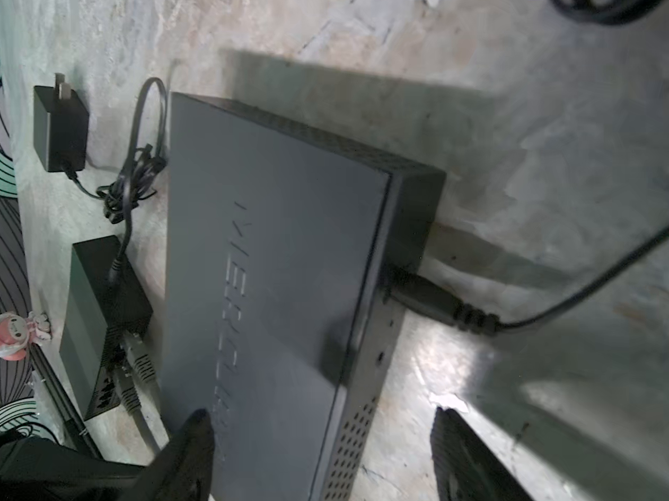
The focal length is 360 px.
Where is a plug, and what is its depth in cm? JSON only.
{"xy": [61, 114], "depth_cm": 25.2}
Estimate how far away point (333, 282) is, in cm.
9.5
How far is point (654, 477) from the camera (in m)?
0.077
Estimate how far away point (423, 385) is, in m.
0.109
